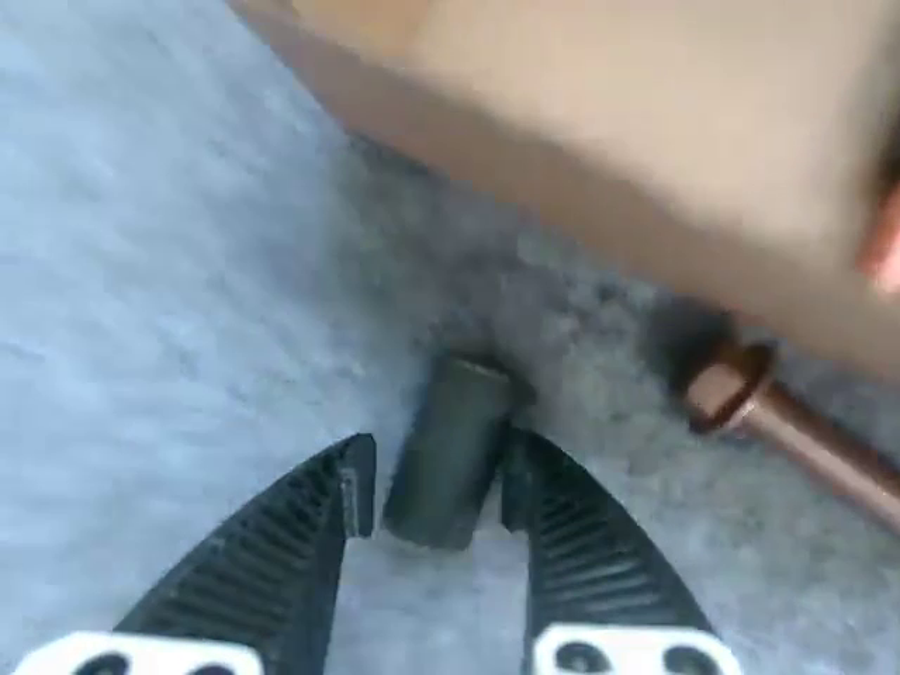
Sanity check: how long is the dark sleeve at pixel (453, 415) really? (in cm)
~3.8 cm
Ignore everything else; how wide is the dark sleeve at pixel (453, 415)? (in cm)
~1.9 cm
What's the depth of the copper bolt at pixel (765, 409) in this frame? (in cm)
~11.8 cm
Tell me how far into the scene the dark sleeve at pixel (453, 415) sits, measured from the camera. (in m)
~0.125 m
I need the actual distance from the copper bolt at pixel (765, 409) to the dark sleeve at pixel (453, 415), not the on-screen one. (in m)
~0.058 m
